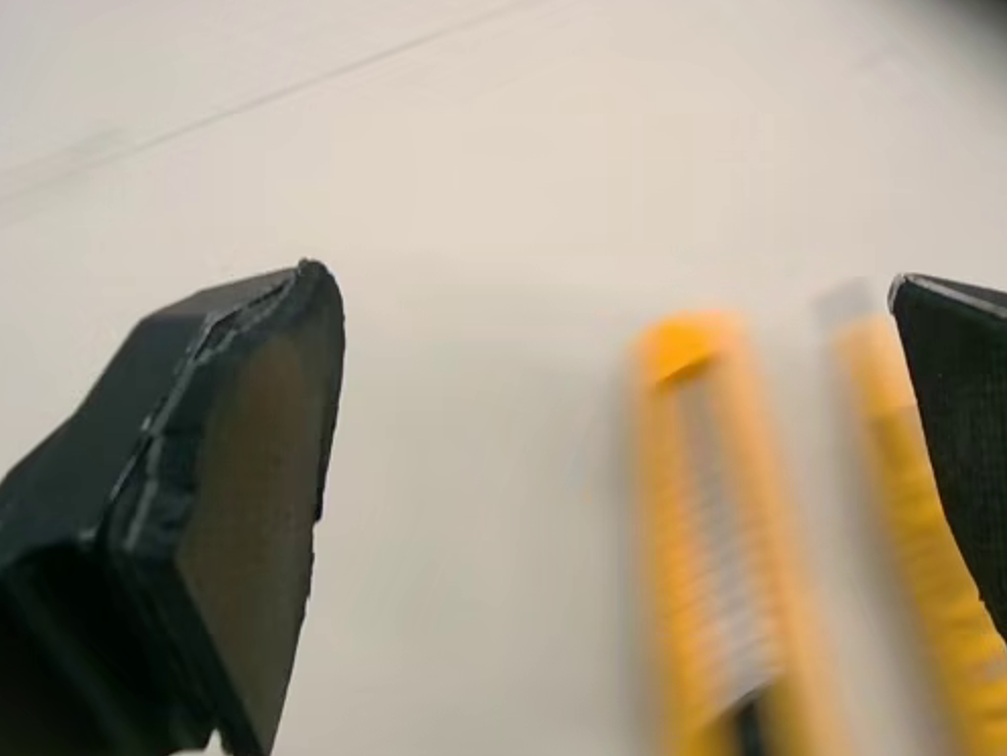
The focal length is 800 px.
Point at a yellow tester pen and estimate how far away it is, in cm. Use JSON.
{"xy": [746, 685], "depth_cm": 16.0}
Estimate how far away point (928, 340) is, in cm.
9.2
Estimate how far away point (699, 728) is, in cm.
15.6
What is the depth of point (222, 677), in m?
0.06
